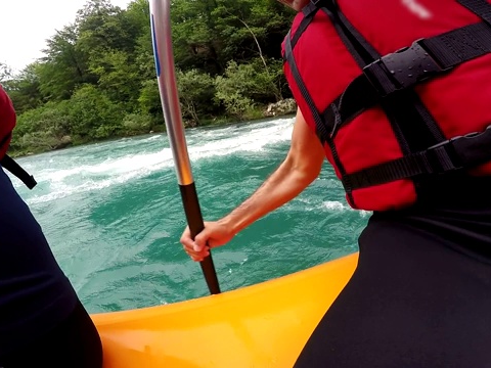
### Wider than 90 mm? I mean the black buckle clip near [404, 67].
no

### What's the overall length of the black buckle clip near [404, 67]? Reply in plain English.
It comes to about 101 mm.

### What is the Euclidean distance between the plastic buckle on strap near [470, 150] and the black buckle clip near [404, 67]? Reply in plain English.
Approximately 124 mm.

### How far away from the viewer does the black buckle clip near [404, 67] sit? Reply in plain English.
Its depth is about 542 mm.

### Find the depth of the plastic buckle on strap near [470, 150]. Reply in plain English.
Somewhere near 526 mm.

